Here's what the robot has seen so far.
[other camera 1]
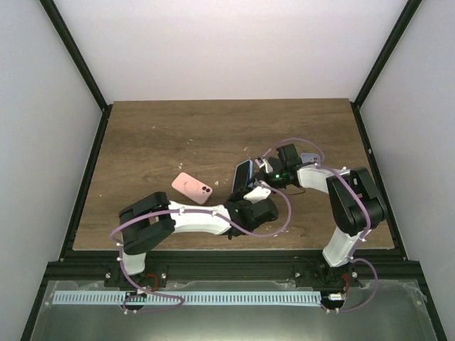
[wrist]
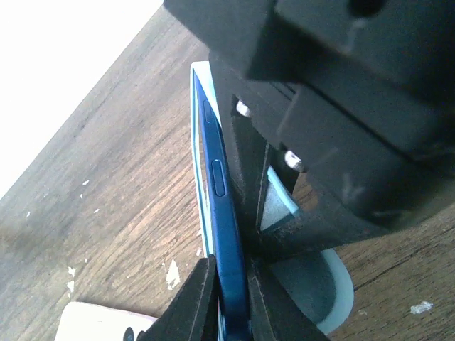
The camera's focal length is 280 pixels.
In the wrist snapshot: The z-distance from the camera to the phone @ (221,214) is 88 mm.
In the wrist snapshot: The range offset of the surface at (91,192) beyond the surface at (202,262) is 286 mm.
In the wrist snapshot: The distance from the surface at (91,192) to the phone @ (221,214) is 335 mm.
